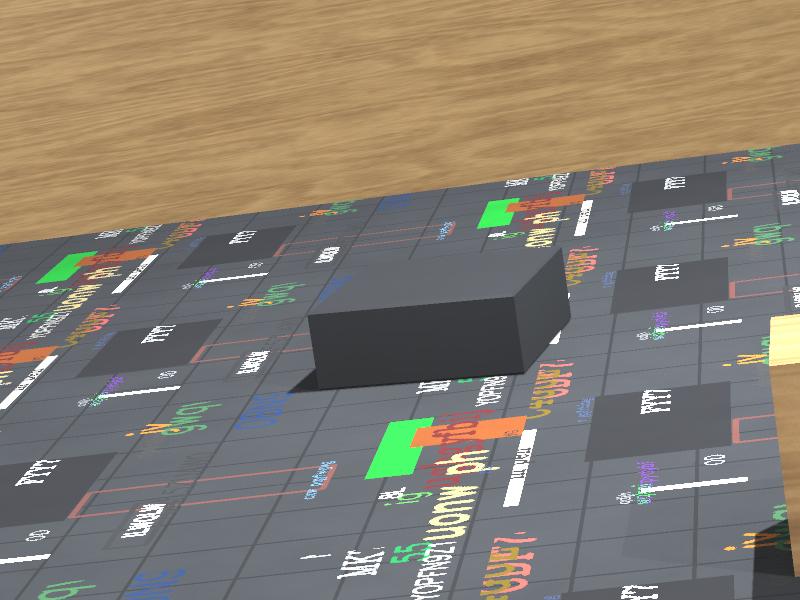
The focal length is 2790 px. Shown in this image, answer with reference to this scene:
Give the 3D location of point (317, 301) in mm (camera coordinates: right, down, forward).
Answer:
(-30, 1, 1023)

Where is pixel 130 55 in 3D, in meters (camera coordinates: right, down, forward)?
(-0.299, -0.271, 3.098)

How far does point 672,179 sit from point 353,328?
0.330 meters

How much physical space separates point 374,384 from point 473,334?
0.120 ft

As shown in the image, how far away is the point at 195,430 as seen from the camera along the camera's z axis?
33.54 inches

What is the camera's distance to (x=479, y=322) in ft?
2.822

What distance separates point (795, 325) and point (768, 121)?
2.668 metres

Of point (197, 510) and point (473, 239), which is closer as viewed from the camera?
point (197, 510)

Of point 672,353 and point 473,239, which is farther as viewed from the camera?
point 473,239

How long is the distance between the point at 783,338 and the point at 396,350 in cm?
24.5

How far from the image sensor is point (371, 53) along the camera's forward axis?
3.163 meters

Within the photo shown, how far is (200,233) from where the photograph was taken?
121.2 centimetres

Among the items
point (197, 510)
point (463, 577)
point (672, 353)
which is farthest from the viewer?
point (672, 353)

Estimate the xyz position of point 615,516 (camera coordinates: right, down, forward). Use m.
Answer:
(0.054, 0.054, 0.695)

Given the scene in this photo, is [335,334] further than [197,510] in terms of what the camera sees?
Yes

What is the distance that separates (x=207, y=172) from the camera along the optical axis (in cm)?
313.9

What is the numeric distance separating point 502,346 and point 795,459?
246 mm

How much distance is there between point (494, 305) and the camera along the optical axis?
33.77 inches

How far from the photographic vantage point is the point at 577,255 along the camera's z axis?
3.401ft

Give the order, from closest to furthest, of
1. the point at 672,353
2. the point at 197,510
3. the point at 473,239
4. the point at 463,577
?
the point at 463,577 < the point at 197,510 < the point at 672,353 < the point at 473,239

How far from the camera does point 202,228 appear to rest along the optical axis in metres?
1.224

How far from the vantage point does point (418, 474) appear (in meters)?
0.763
